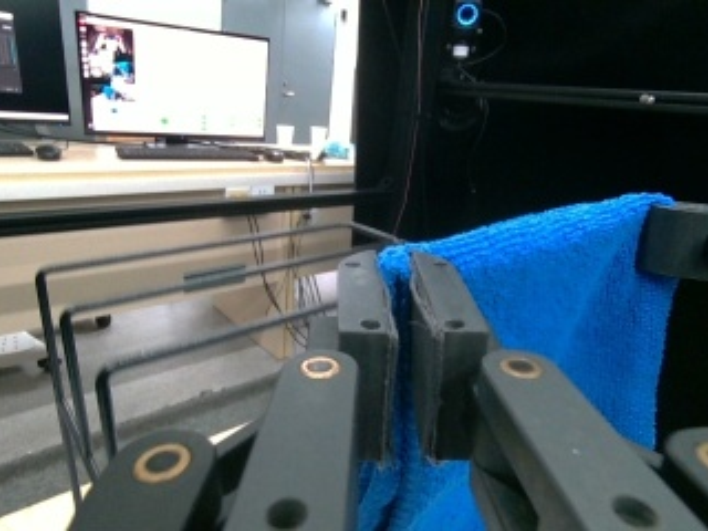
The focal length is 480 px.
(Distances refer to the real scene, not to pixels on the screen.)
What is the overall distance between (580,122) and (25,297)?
1.468 meters

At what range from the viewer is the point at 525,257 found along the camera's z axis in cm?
13.1

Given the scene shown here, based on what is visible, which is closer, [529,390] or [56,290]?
[529,390]

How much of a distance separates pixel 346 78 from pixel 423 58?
13.110 ft

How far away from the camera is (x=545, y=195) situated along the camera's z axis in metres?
1.306

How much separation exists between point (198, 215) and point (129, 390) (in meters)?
0.782

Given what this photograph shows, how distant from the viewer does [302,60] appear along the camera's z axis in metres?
4.784

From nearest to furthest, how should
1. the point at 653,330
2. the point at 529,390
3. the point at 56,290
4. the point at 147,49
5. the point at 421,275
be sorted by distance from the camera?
1. the point at 529,390
2. the point at 421,275
3. the point at 653,330
4. the point at 56,290
5. the point at 147,49

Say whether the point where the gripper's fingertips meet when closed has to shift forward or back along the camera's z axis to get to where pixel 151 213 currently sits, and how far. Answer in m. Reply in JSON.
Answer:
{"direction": "forward", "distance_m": 0.885}

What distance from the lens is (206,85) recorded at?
62.91 inches

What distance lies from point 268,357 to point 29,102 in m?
1.121

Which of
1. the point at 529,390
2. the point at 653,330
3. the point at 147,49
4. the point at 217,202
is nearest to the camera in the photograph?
the point at 529,390

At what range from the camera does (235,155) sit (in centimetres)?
157.2

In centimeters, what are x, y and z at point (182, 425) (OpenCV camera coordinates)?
(-51.2, 47.9, 141.3)

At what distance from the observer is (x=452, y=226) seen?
1.534 meters

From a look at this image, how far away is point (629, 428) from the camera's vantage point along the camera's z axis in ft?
0.600

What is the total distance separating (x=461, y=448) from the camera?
7.9 cm

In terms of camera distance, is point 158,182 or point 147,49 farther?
point 147,49

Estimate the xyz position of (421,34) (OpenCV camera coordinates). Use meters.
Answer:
(0.184, -0.633, 1.310)

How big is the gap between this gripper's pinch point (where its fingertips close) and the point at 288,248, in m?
1.565

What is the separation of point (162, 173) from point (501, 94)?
3.073 ft

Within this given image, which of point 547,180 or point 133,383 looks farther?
point 133,383

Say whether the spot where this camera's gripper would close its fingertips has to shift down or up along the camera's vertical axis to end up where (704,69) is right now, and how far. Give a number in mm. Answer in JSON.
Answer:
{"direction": "up", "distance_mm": 414}

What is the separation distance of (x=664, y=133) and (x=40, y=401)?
1.818 metres

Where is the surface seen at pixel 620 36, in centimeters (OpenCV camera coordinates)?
(61.4, -52.8, 111.1)

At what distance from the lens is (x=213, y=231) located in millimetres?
1461

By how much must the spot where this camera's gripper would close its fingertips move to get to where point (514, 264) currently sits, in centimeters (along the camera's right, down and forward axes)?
(3.4, -0.7, 1.4)
